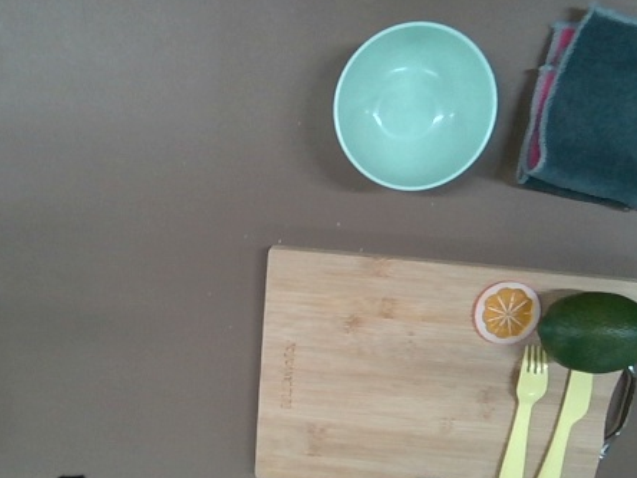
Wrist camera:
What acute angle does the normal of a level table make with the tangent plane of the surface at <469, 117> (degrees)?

32°

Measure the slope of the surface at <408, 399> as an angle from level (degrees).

2°

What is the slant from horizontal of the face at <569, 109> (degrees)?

7°

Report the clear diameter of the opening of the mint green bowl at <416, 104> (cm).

11.3 centimetres

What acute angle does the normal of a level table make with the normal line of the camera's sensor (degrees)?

11°

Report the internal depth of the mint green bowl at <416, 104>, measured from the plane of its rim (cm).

4.3 centimetres

